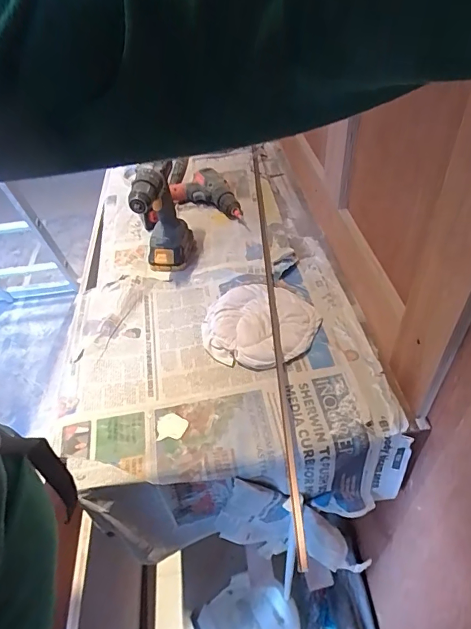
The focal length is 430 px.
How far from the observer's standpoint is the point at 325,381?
681 millimetres

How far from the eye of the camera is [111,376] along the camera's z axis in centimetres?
71.0

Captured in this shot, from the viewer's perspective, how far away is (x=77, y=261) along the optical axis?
2.113 m

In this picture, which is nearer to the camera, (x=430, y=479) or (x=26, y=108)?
(x=26, y=108)

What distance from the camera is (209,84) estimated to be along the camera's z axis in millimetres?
226

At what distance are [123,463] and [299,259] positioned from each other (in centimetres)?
50.8

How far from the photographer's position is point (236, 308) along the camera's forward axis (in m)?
0.775

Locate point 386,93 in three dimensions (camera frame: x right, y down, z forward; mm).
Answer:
(76, -111, 219)

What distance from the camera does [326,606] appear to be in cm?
104.2

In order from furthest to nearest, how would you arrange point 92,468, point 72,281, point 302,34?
point 72,281 > point 92,468 > point 302,34

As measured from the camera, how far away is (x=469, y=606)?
580 mm

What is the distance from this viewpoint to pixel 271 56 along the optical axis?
8.59 inches

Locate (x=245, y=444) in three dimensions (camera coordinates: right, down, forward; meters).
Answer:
(0.014, 0.184, 0.613)

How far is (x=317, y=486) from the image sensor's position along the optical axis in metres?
0.663

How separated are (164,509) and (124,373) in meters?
0.222

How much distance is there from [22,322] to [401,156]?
67.11 inches

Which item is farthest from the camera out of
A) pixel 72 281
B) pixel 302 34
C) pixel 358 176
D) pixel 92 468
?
pixel 72 281

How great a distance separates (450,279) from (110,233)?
76.5 cm

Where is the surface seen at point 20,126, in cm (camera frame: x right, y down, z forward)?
(-11.7, -10.2, 23.7)

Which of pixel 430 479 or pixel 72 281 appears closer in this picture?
pixel 430 479

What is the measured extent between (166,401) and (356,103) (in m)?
0.546

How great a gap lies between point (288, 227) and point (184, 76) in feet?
2.480

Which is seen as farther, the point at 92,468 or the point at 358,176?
the point at 358,176
